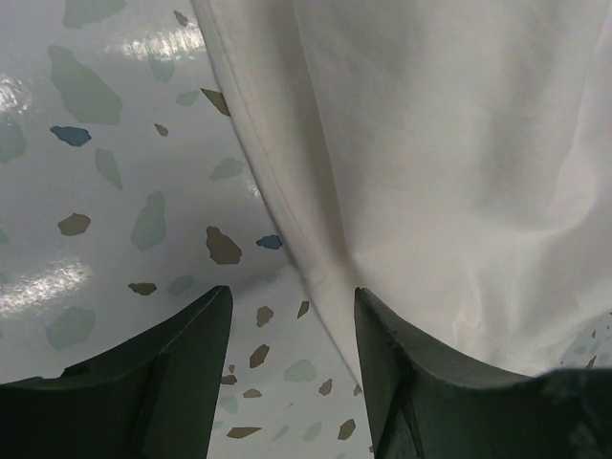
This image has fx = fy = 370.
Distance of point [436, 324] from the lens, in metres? Roughly 0.20 metres
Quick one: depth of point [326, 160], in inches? Roughly 7 inches
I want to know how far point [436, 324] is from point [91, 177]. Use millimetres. Roughly 178 millimetres
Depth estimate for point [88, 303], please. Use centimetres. Roughly 15 centimetres
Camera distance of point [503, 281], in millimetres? Roughly 207 millimetres
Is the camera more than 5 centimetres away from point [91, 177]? Yes
